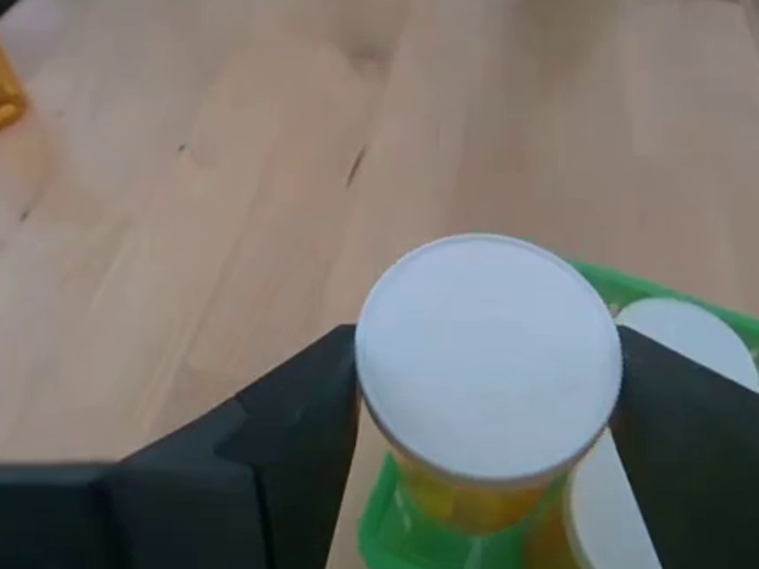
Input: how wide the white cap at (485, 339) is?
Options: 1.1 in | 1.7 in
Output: 1.7 in
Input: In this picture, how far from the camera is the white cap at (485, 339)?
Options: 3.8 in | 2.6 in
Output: 3.8 in
